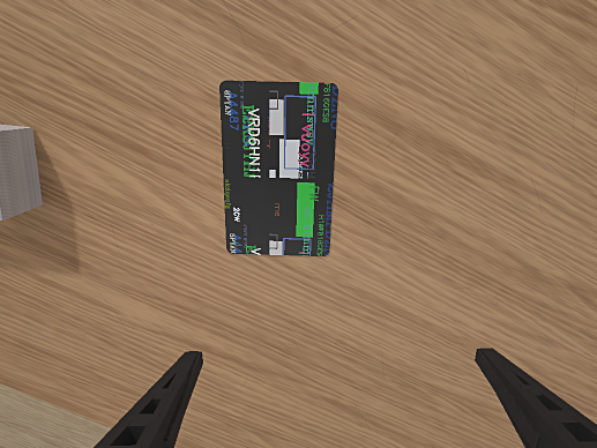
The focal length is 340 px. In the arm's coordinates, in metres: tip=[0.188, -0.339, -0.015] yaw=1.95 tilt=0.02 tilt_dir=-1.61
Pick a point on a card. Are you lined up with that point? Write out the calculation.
Card: at (278, 165)
Spot straight below the gripper: (324, 237)
Gap right in the image ≈ -0.023 m
Gap up in the image ≈ 0.038 m
Image right, in the arm's axes = (cos(yaw), sin(yaw)) = (cos(1.95), sin(1.95)) = (-0.370, 0.929)
Image up, in the arm's axes = (-sin(yaw), cos(yaw)) = (-0.929, -0.370)
Move = gap right × image right + gap up × image up = -0.023 × (-0.370, 0.929) + 0.038 × (-0.929, -0.370) = (-0.027, -0.035) m
New position = tip + move = (0.188, -0.339) + (-0.027, -0.035) = (0.161, -0.374) m
Distance to move = √((-0.027)² + (-0.035)²) = 0.044 m
Lined up (within 0.02 m)? 0.044 ≥ 0.02, so no
